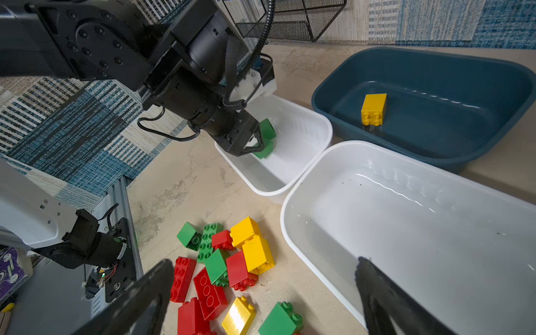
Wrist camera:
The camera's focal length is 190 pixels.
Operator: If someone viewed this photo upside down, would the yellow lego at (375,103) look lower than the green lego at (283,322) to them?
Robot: yes
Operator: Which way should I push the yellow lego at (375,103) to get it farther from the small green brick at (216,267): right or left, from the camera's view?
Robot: right
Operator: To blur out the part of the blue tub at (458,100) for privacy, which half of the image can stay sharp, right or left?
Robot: left
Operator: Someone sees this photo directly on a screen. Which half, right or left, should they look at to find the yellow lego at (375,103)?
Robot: right
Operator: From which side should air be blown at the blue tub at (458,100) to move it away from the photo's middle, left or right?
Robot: left
